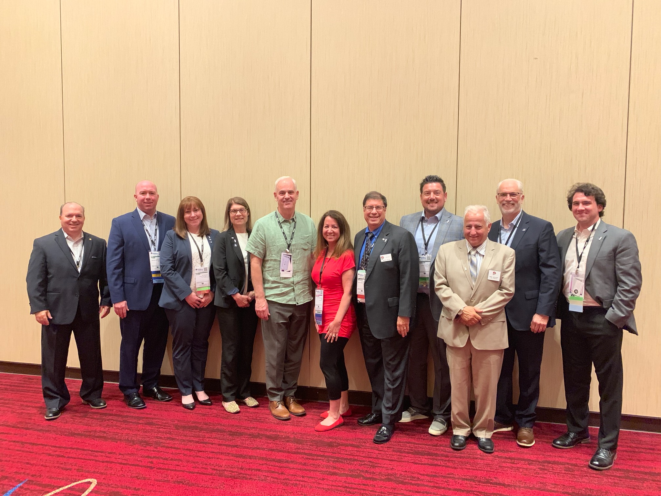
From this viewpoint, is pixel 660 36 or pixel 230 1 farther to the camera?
pixel 230 1

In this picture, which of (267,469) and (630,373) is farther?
(630,373)

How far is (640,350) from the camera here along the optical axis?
10.8ft

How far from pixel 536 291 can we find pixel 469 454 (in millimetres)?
1222

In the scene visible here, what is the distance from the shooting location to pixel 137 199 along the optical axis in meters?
3.70

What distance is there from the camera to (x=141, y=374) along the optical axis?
4160 millimetres

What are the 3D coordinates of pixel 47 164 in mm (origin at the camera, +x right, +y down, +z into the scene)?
(-3028, -893, 4348)

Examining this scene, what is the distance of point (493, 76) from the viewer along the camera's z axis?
344cm

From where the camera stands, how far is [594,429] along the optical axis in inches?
127

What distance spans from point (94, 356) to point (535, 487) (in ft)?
11.6

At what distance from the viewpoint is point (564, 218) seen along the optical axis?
337 cm

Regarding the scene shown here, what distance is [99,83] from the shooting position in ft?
13.8

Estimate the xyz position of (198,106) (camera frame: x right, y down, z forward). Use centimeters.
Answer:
(-131, -140, 402)

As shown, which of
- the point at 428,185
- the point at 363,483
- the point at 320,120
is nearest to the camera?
the point at 363,483

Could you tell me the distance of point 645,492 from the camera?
238 centimetres

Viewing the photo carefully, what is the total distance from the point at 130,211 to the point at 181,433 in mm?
2313

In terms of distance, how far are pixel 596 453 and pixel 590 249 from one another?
4.42 ft

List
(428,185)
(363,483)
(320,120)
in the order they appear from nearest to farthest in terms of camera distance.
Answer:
(363,483) < (428,185) < (320,120)

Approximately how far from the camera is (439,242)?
3.13 metres

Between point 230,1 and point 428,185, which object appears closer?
point 428,185

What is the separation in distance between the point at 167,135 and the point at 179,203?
68cm

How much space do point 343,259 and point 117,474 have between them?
2038mm

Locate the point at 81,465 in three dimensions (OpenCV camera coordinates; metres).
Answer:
(-1.63, 1.42, 2.65)
